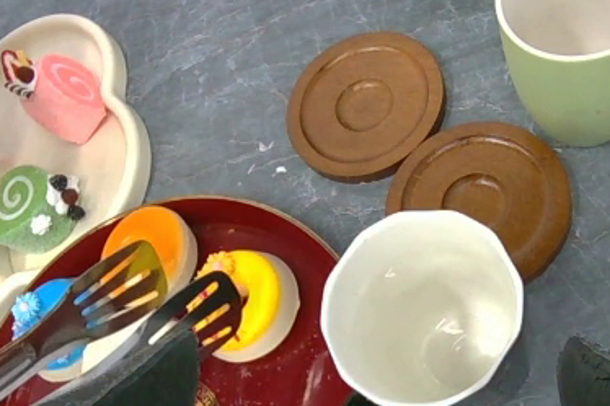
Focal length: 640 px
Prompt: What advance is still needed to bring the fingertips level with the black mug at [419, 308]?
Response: about 4.3 inches

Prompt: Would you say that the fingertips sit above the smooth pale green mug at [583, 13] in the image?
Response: no

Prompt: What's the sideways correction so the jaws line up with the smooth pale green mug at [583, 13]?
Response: right: 4.5 inches

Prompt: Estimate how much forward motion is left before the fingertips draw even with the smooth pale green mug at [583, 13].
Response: about 9.9 inches

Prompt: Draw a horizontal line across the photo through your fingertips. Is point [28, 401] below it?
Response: yes

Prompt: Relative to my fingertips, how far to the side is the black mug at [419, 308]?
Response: right: 0.8 inches

